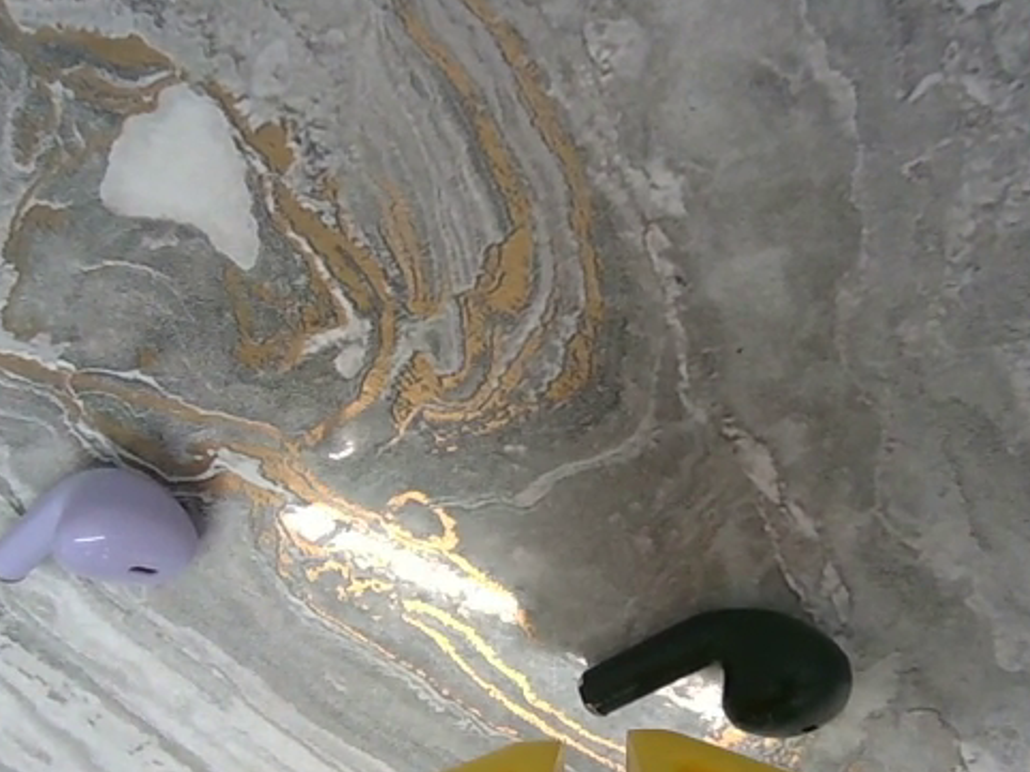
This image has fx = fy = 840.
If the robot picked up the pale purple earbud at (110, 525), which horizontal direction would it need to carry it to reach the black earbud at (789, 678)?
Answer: right
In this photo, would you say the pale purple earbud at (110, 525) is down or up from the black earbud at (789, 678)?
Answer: up
